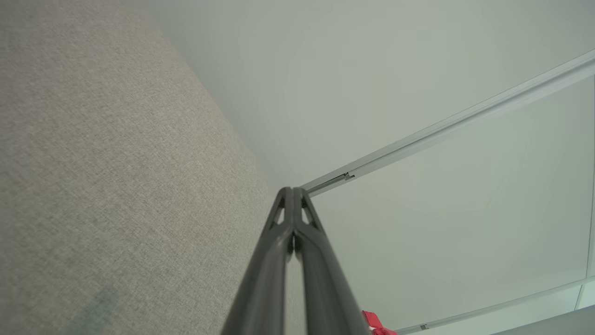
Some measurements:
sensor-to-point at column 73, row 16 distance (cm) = 20.8
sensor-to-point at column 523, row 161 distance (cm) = 59.0
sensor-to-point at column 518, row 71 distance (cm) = 47.6
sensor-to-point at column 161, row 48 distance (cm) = 32.0
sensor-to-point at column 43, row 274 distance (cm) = 11.7
